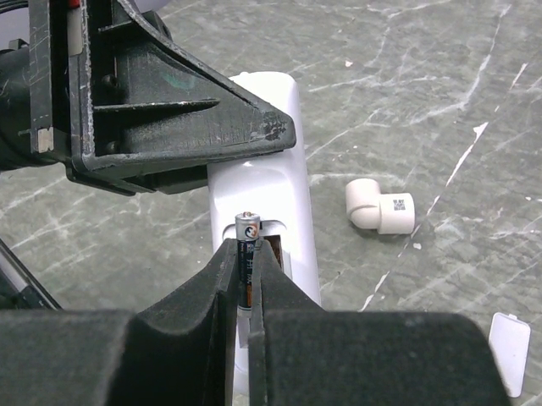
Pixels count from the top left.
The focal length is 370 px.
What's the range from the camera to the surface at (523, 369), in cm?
28.6 cm.
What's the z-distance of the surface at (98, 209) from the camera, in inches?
15.8 in.
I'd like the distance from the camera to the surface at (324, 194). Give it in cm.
38.3 cm.
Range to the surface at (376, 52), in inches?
19.0 in.
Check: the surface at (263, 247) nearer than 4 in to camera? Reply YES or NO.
NO.
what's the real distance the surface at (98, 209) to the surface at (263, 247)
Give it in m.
0.331 m.
